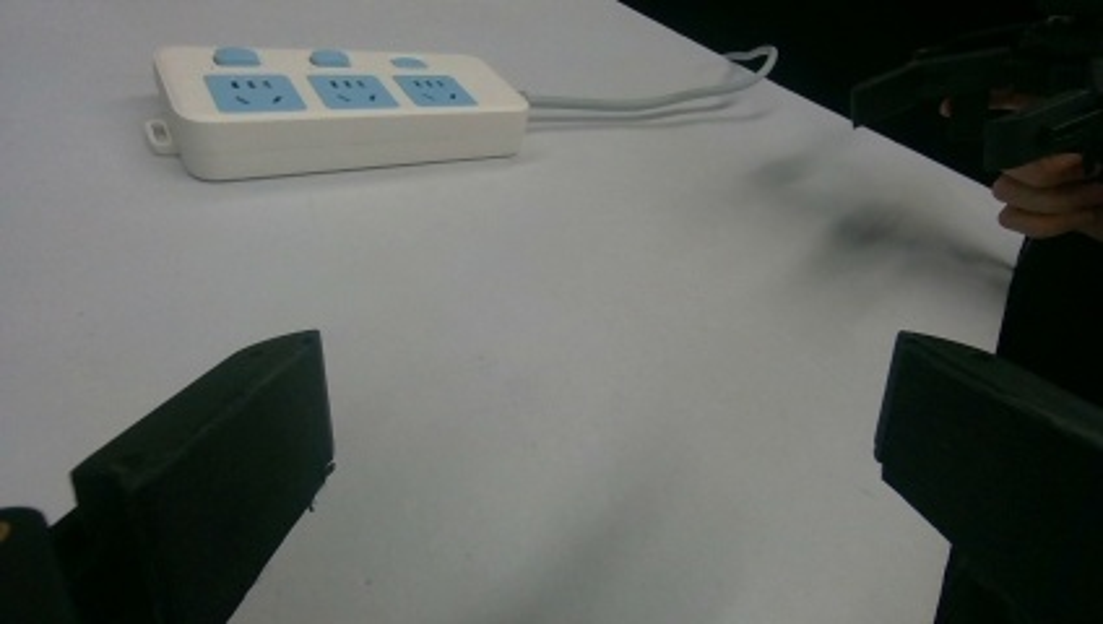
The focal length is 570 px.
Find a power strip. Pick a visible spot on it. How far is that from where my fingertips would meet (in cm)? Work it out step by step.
Where the fingertips would meet: at (599, 349), depth ≈ 11.4 cm
Power strip: at (282, 110), depth ≈ 23.5 cm
Ahead = object depth - fingertip depth = 23.5 - 11.4 = 12.1 cm
Right of the fingertips ≈ -12.3 cm
Down from the fingertips ≈ -9.2 cm
Distance = √(ahead² + right² + down²) = √(12.1² + (-12.3)² + (-9.2)²) = 19.6 cm
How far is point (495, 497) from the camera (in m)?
0.170
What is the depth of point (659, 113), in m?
0.424
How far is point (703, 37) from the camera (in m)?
0.662
